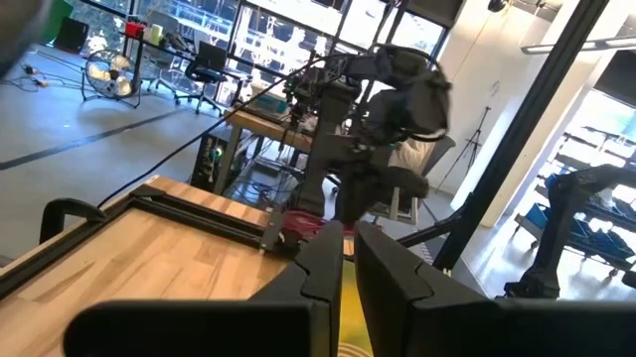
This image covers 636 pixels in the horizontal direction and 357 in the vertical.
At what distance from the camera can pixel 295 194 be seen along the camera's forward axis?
71.0 centimetres

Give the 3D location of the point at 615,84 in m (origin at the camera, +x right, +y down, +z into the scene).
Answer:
(3.711, -1.224, 4.000)

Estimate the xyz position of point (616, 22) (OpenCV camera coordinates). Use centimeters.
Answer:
(299.3, -161.5, 322.4)

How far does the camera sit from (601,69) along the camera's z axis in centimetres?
373.6

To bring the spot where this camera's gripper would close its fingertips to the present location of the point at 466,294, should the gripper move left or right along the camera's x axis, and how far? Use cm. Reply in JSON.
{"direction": "right", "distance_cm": 1.7}

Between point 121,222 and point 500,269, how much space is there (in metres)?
3.69

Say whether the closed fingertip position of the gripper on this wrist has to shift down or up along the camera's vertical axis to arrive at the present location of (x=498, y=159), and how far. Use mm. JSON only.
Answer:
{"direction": "up", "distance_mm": 67}

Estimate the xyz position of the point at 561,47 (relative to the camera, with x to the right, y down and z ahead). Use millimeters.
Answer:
(453, -253, 596)

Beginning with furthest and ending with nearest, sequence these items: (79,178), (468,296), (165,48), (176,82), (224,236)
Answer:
(176,82) > (165,48) > (79,178) > (224,236) > (468,296)

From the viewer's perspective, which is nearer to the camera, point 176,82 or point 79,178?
point 79,178

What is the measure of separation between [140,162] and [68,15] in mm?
2896

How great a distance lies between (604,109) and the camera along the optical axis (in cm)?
410.8

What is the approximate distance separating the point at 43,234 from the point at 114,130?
3.10 m

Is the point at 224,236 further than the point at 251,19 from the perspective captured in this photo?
No

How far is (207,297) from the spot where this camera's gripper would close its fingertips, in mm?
532

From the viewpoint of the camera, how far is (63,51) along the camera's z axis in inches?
165.96

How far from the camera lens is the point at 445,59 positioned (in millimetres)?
4403

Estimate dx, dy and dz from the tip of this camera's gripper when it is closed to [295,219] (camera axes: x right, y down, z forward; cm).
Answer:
(-6.4, 6.4, 60.4)

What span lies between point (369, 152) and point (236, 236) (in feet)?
1.40

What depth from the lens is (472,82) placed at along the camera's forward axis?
14.550 feet

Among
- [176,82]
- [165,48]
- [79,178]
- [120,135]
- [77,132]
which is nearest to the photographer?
[79,178]

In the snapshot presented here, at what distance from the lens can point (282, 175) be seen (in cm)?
299.4

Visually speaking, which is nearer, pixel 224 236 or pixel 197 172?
pixel 224 236

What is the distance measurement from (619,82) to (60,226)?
220.17 inches

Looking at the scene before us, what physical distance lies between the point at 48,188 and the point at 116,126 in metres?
1.45

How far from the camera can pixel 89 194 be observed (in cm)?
213.5

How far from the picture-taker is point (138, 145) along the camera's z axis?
3.10 meters
